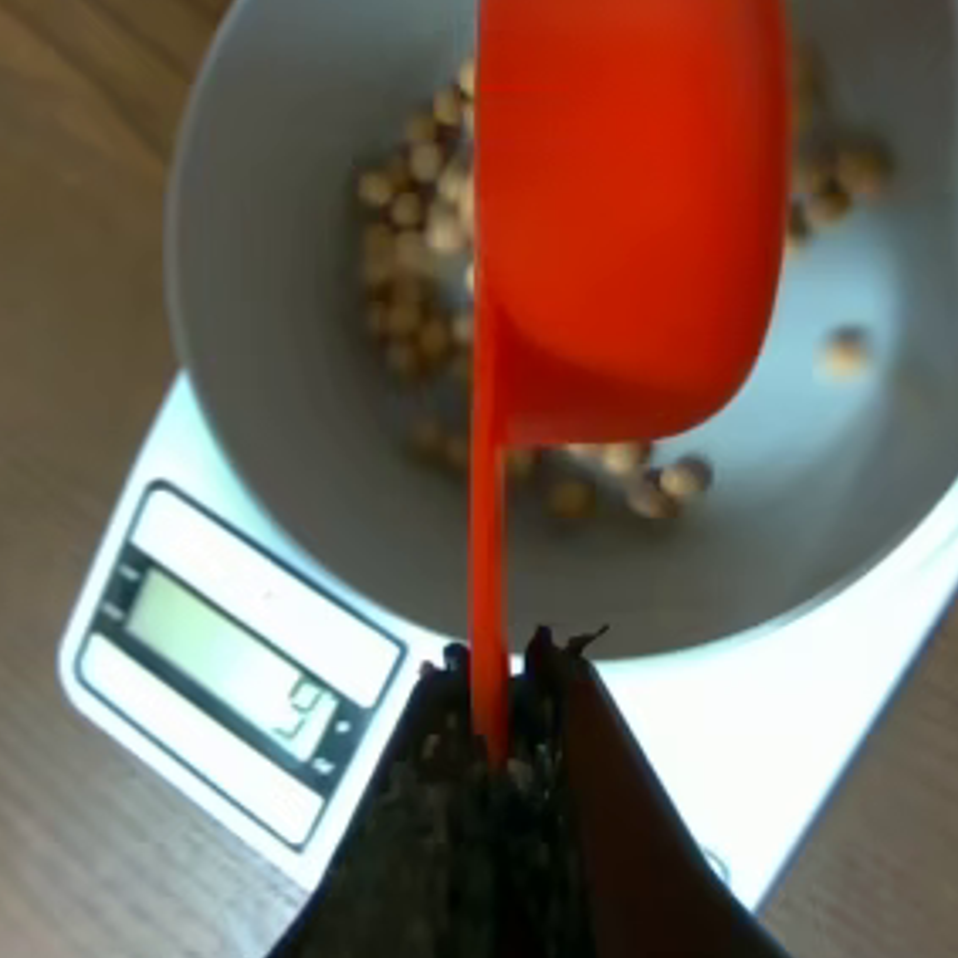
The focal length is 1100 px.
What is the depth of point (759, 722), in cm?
19.7
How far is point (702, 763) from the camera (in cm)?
20.0
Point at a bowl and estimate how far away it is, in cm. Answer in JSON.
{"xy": [837, 455], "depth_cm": 16.9}
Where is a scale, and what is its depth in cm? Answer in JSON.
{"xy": [235, 661], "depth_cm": 23.3}
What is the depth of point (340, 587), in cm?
15.4
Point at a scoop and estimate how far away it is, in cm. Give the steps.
Location: (634, 25)
Endpoints: (475, 310), (770, 315)
Span in the image = sqrt((770 - 475)**2 + (315 - 310)**2) = 295 px
True span ~ 2.9 cm
Distance = focal length * true span / span in the image = 1100 * 2.9 / 295 = 10.8 cm
